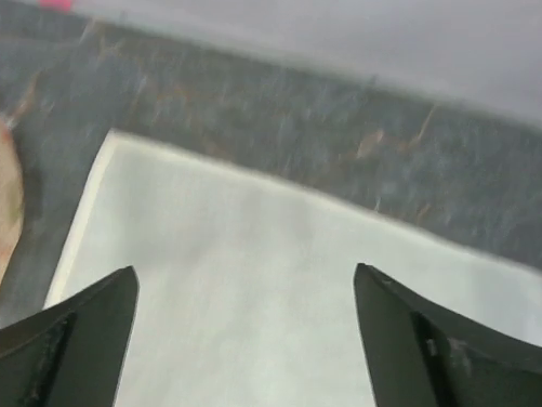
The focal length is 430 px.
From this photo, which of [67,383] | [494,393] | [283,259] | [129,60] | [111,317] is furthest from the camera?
[283,259]

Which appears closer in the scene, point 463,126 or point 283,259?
point 283,259

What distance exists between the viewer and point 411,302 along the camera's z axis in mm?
112

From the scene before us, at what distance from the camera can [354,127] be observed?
1.206 ft

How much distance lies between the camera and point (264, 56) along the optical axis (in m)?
0.339

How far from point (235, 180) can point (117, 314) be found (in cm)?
21.0

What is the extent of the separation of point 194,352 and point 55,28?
0.790 feet

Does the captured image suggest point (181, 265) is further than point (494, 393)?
Yes

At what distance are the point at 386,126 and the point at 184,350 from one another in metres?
0.253

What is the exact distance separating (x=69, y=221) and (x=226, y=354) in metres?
0.145

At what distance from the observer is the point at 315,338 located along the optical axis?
0.336 meters

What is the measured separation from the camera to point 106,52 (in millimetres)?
291

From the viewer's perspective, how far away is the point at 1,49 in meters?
0.265

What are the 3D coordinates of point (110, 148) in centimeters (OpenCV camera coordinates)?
(-11.0, -3.7, 28.6)

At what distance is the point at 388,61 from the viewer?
0.378m

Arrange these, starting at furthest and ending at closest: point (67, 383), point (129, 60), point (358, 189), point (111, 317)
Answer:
point (358, 189) > point (129, 60) > point (111, 317) > point (67, 383)

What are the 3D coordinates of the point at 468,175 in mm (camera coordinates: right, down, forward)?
(189, -26, 416)

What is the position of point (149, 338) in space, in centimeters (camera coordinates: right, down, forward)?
(-8.4, 9.3, 28.6)

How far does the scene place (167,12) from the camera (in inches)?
12.23

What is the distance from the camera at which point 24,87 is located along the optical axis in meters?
0.268

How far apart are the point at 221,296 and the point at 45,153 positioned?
15.4cm
